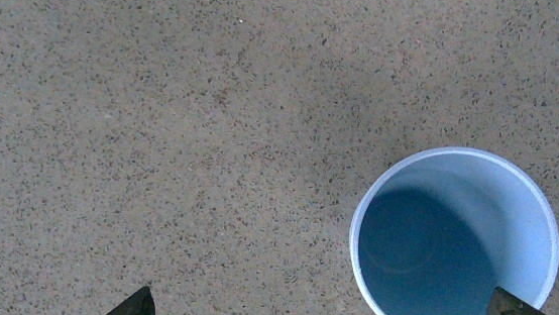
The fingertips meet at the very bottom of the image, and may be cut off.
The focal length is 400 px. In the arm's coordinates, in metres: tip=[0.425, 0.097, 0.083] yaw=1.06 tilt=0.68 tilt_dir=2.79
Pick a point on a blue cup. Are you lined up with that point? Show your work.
Blue cup: at (454, 223)
Going straight down, the gripper lands at: (320, 286)
Gap right in the image ≈ 0.081 m
Gap up in the image ≈ 0.040 m
Image right, in the arm's axes = (cos(yaw), sin(yaw)) = (cos(1.06), sin(1.06)) = (0.489, 0.872)
Image up, in the arm's axes = (-sin(yaw), cos(yaw)) = (-0.872, 0.489)
Move = gap right × image right + gap up × image up = 0.081 × (0.489, 0.872) + 0.040 × (-0.872, 0.489) = (0.005, 0.090) m
Goal = tip + move = (0.425, 0.097) + (0.005, 0.090) = (0.430, 0.187) m
Distance to move = √(0.005² + 0.090²) = 0.090 m
Lined up (within 0.02 m)? 0.090 ≥ 0.02, so no
